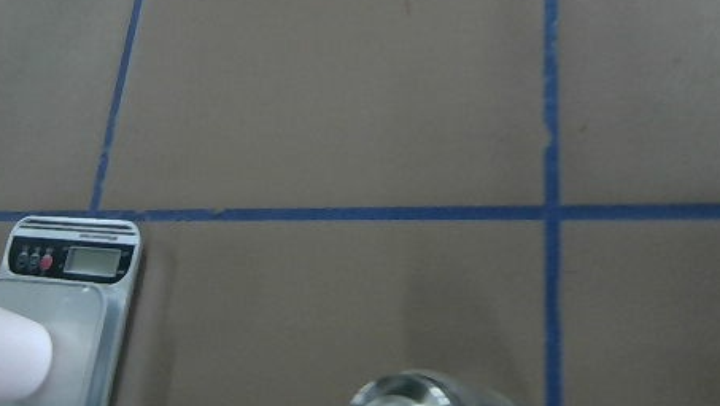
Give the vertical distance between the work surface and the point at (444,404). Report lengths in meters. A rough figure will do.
0.16 meters
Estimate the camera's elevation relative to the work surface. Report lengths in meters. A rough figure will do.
0.48 meters
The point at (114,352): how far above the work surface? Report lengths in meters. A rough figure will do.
0.02 meters
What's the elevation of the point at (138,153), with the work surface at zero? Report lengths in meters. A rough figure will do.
0.00 meters
